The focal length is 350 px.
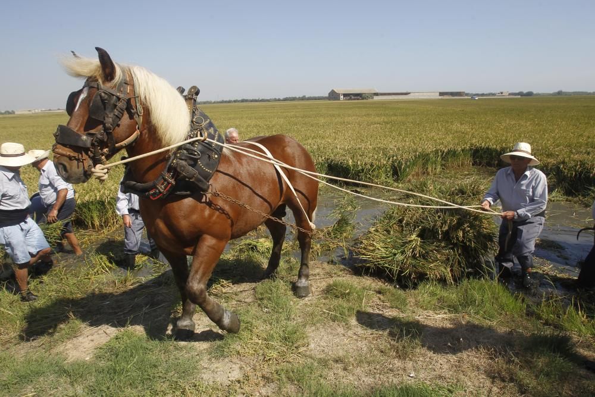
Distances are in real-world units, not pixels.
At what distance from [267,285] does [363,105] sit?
70493mm

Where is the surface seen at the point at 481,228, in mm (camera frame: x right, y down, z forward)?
(2399, 389, 4602)

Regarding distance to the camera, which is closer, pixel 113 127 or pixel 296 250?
pixel 113 127

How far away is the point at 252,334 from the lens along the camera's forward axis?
341 centimetres

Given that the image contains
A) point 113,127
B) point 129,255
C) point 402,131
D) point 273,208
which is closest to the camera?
point 113,127

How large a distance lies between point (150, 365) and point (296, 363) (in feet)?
4.07

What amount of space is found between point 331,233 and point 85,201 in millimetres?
5074

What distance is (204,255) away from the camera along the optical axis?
299cm

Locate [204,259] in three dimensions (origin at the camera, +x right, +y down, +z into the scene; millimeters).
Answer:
(-785, 515, 2986)

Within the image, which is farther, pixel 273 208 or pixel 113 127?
pixel 273 208

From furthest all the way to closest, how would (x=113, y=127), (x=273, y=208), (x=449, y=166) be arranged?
1. (x=449, y=166)
2. (x=273, y=208)
3. (x=113, y=127)

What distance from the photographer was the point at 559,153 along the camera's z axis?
36.2 ft

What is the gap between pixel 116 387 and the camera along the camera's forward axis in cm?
276

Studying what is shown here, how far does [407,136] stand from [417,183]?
40.9ft

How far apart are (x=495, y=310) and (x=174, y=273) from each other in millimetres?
3341

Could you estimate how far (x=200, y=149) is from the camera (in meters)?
2.91

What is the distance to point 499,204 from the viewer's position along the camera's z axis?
5965mm

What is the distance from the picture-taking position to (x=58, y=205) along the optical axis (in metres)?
5.66

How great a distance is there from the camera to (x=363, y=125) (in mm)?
26969

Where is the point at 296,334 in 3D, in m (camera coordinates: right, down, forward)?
(-0.01, 1.30, 3.38)

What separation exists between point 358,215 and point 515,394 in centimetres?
526

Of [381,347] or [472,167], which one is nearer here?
[381,347]

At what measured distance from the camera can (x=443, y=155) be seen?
12.2 meters
